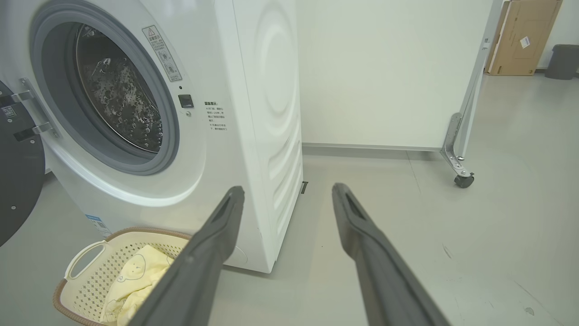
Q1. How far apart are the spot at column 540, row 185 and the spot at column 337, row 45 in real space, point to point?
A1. 91.2 centimetres

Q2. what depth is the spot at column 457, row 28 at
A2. 72.9 centimetres

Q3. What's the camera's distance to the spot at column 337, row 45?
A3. 82.7 centimetres

